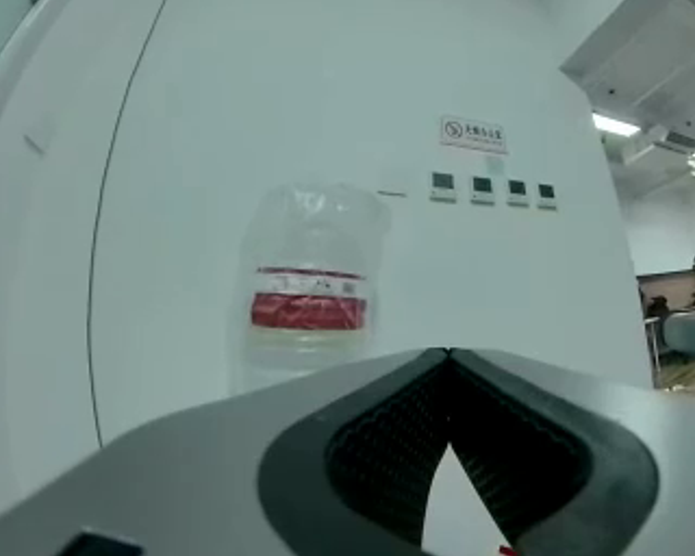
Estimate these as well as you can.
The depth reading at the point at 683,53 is 1.621 m.
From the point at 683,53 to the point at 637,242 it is 3.241 m.
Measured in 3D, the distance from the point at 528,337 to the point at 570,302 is 0.209 m.
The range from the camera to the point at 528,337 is 0.903 m.
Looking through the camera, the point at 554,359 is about 0.902 m away.
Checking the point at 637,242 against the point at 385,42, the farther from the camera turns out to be the point at 637,242.
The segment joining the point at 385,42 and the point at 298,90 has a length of 0.401 m.
